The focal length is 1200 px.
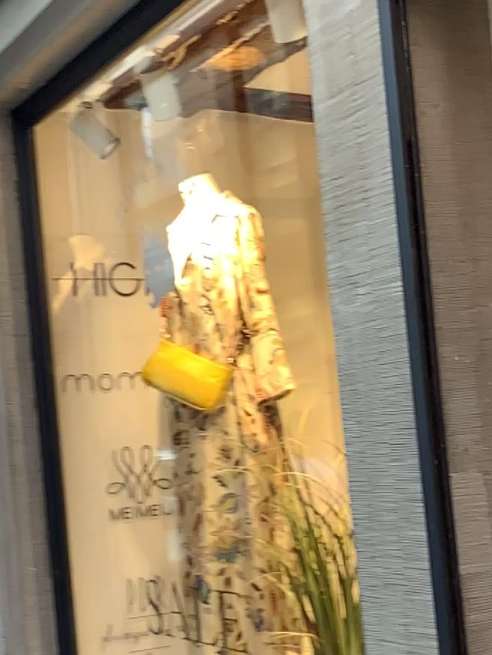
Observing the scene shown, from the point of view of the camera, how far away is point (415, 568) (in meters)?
1.82

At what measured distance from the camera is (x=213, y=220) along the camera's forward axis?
3.44m

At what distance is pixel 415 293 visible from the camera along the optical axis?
5.98ft

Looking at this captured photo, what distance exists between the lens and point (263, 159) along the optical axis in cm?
449

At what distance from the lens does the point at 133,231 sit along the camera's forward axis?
12.4 feet

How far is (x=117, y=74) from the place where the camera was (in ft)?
10.7

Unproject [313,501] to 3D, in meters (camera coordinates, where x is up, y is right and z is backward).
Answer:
(-0.45, 0.17, -3.08)

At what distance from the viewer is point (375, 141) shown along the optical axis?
188 cm

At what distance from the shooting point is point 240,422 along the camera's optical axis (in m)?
3.31

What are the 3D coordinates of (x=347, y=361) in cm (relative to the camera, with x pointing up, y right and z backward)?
(-5, 16, -196)

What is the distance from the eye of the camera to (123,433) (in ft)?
12.3

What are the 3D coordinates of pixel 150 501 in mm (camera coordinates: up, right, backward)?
(-554, -302, -3783)
